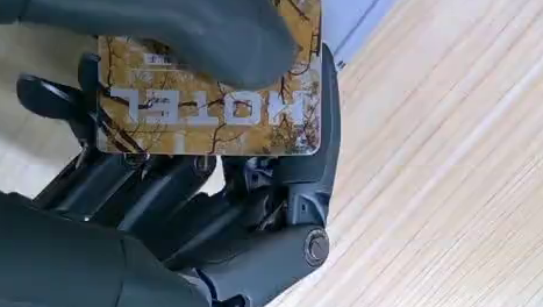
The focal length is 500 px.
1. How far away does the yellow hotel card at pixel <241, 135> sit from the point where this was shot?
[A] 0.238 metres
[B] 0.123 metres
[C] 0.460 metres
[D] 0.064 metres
[B] 0.123 metres
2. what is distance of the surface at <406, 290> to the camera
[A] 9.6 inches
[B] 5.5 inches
[A] 9.6 inches
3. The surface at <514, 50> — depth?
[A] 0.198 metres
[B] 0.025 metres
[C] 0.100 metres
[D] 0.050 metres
[A] 0.198 metres
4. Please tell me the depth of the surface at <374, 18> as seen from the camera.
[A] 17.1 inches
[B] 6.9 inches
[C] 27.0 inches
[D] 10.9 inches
[B] 6.9 inches
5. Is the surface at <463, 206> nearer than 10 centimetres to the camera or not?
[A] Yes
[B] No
[B] No
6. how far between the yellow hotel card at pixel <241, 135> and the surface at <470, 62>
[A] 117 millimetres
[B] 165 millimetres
[A] 117 millimetres
